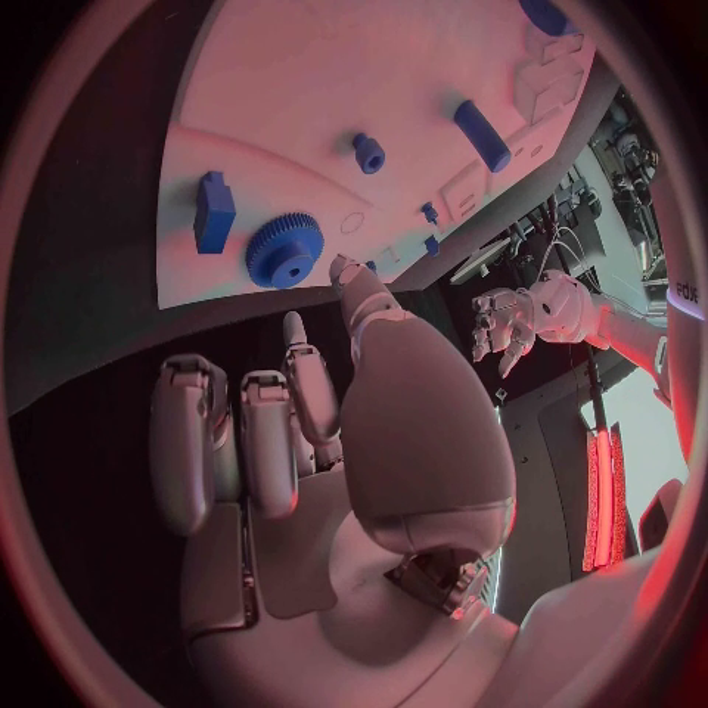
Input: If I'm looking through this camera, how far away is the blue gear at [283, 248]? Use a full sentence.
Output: Measured from the camera, the blue gear at [283, 248] is 12.8 cm away.
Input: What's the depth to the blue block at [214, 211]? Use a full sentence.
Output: The range from the camera to the blue block at [214, 211] is 6.3 cm.
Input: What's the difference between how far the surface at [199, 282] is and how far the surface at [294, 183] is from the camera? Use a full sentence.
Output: Compared with the surface at [294, 183], the surface at [199, 282] is farther from the lens by 2.8 cm.
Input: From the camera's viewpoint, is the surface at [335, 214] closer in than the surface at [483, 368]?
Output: Yes.
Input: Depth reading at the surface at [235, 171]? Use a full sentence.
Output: The z-distance from the camera to the surface at [235, 171] is 7.2 cm.
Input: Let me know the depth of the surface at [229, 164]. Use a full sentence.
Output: In camera coordinates, the surface at [229, 164] has a depth of 6.7 cm.
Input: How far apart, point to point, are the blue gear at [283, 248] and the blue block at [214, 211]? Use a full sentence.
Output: A straight line from the blue gear at [283, 248] to the blue block at [214, 211] would be 6.7 cm long.
